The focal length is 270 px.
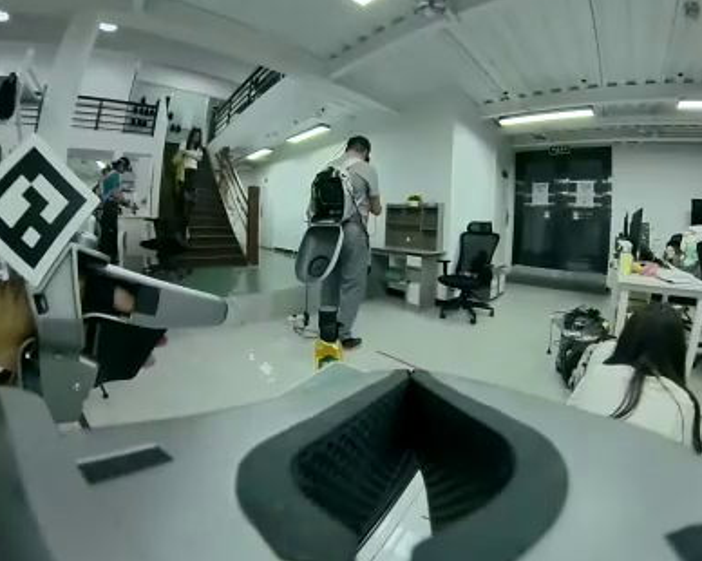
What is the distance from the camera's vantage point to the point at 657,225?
95.25 inches

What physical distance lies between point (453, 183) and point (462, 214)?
44.6 centimetres

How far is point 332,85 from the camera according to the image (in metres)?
2.67

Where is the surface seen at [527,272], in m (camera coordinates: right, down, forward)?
(3.178, -0.078, 4.283)

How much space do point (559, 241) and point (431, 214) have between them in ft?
8.84

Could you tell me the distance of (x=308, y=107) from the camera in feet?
12.35

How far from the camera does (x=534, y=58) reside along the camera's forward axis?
1764mm

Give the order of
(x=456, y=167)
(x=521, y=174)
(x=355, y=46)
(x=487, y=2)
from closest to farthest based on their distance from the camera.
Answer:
(x=487, y=2) → (x=355, y=46) → (x=456, y=167) → (x=521, y=174)

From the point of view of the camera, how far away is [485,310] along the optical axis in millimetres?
2971

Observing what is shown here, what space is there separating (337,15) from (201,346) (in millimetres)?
3004

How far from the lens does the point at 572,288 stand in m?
3.48

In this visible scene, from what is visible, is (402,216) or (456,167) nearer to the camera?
(456,167)

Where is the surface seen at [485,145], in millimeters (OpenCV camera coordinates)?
(1906, -1956, 3304)

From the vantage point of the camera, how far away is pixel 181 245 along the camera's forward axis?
3.24 meters

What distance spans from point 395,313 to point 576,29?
3.34m

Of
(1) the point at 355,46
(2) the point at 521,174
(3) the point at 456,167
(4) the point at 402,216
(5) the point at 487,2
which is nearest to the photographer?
(5) the point at 487,2

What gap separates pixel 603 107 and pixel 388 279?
383.5 centimetres

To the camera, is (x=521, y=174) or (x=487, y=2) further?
(x=521, y=174)

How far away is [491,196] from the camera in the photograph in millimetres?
3591

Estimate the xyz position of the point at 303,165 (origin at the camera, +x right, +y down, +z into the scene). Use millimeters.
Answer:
(-950, -2099, 4857)

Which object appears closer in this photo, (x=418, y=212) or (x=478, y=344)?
(x=478, y=344)

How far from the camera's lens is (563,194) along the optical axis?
11.692ft

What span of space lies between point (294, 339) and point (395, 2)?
9.649 feet
